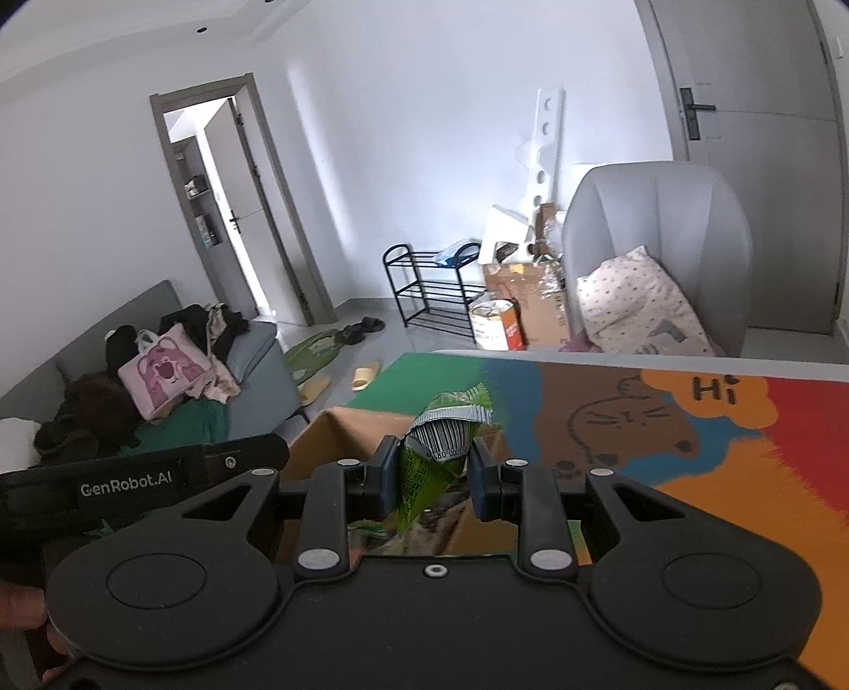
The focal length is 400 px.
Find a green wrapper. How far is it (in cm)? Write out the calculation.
Position in the image: (438, 441)
Edge pixels: (405, 437), (462, 471)
Span in the image = sqrt((462 - 405)^2 + (471 - 437)^2) = 66 px
True span: about 2.2 cm
Depth = focal length * true span / span in the image = 400 * 2.2 / 66 = 13.3 cm
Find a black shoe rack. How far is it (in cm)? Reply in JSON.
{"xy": [438, 288], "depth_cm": 254.3}
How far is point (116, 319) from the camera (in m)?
1.655
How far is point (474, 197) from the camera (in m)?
2.047
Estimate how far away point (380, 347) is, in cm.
242.5
